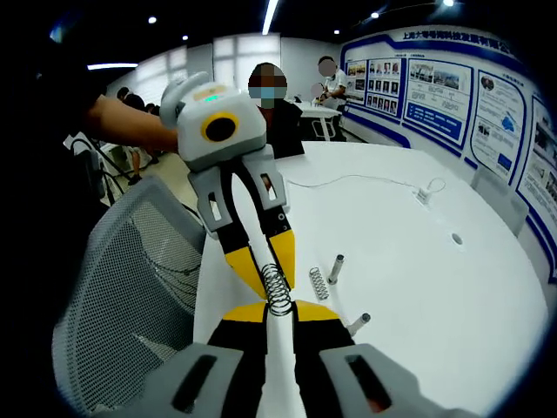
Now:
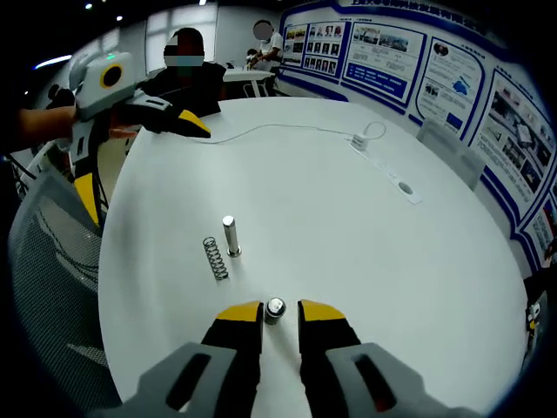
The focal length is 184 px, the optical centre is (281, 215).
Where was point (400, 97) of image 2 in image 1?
[456, 138]
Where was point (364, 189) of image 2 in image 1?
[425, 240]
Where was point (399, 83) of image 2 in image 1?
[454, 123]
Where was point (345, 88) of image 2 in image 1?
[406, 129]
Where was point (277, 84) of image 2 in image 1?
[342, 122]
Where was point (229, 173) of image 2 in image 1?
[324, 217]
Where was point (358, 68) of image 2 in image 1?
[417, 108]
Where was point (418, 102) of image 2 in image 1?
[472, 143]
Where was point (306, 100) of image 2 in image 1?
[380, 148]
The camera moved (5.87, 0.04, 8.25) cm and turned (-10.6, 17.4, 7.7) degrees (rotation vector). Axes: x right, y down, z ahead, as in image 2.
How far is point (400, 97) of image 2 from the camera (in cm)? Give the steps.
Match in image 1: (456, 138)
Lens distortion: too large to triangulate
Estimated depth ≈ 146.4 cm
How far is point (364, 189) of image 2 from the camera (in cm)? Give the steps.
Match in image 1: (425, 240)
Lens distortion: too large to triangulate
Estimated depth ≈ 32.1 cm
